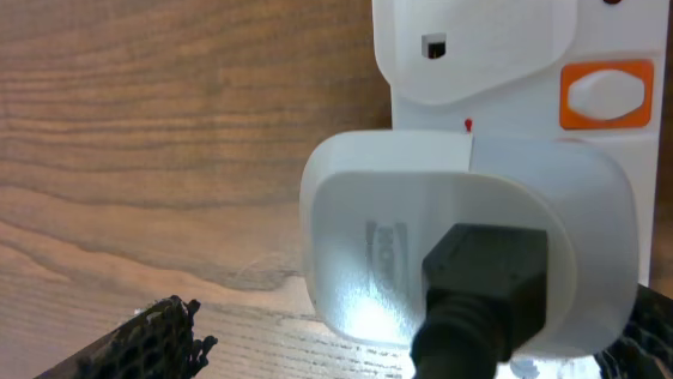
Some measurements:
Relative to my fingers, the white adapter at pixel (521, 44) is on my right.
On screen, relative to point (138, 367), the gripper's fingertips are higher.
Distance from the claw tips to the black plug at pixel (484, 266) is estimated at 5.2cm.
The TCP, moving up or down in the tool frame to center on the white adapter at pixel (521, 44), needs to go 6.1cm up.
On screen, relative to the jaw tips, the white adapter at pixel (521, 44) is higher.
